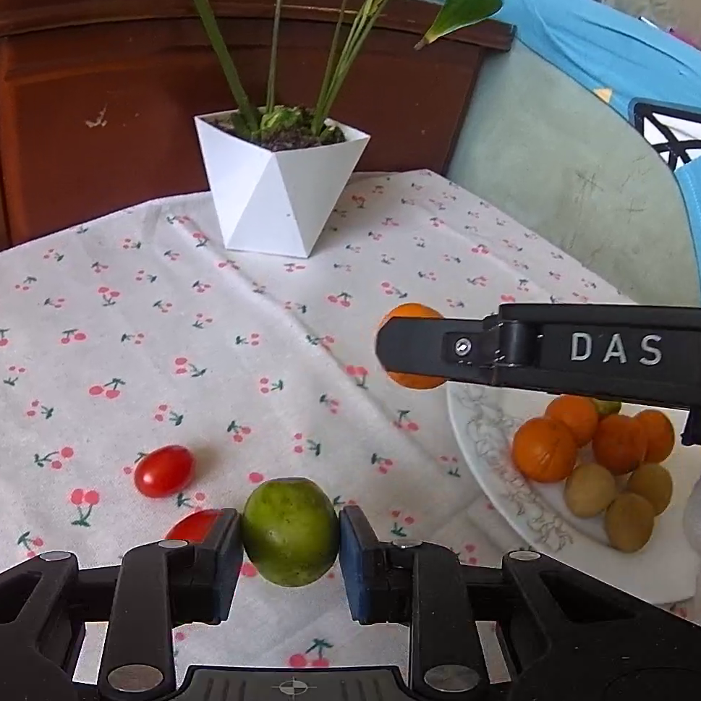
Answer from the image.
If image x increased to the left instead, would the x of the red cherry tomato @ <163, 473> minus the x of the green fruit @ <291, 532> be positive or negative?
=> positive
If the red cherry tomato @ <163, 473> slid steadily rightward across the picture while the green fruit @ <291, 532> stayed put, would their side-to-side gap shrink at first?
=> yes
Suppose someone pokes the white plate @ <657, 574> so it slides right in the picture; does it go away from the centre or toward the centre of the frame?
=> away from the centre
